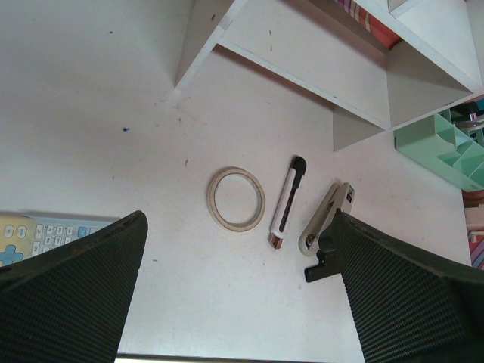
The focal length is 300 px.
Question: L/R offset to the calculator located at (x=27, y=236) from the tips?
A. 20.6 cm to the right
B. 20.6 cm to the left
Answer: B

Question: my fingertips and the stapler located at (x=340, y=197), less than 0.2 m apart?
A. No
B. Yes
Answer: A

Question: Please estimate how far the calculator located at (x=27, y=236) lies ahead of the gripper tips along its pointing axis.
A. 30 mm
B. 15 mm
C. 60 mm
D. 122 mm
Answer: C

